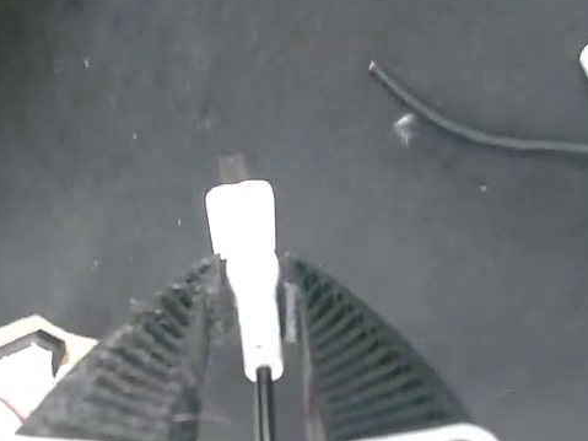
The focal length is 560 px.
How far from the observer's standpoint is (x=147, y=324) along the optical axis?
105mm

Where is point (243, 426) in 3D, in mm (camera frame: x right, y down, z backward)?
(-25, 104, -285)

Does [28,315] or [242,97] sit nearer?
[242,97]

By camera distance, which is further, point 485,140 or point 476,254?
point 476,254

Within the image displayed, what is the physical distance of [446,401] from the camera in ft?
0.289

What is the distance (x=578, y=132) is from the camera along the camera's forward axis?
240mm

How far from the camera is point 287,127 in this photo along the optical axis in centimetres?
23.0

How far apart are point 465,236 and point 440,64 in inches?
3.10

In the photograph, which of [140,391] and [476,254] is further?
[476,254]

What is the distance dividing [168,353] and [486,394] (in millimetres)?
235

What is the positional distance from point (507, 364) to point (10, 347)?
0.238m

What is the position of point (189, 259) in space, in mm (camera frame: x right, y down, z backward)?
(-46, 17, -248)

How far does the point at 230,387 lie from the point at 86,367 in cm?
19.2

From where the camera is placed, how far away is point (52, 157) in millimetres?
226

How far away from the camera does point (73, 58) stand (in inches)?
8.37

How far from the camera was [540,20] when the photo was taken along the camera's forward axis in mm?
222

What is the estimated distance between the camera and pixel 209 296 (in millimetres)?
117
